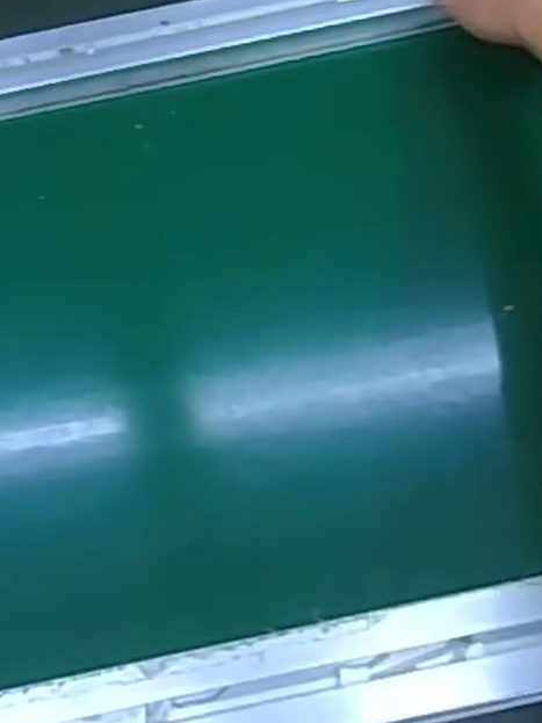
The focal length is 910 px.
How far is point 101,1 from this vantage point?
0.522 meters

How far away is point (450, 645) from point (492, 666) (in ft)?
0.055

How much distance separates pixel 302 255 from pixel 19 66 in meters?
0.208

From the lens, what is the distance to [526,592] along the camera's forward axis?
0.374m

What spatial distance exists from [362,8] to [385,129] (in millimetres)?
69

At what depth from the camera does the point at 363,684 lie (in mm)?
363

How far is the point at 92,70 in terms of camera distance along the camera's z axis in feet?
1.661

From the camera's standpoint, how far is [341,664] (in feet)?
1.195

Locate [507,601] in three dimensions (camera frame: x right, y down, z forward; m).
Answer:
(0.091, 0.093, 0.373)

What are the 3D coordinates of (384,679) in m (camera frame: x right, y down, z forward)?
(0.043, 0.121, 0.365)

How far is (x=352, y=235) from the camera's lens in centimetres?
56.1

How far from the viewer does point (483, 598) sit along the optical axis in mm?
374

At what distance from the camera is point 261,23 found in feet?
1.669

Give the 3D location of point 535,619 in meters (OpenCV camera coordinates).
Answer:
(0.101, 0.098, 0.372)

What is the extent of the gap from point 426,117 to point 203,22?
139mm

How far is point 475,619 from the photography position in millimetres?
373

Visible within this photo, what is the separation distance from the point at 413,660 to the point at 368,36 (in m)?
0.322

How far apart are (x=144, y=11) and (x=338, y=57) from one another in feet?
0.387
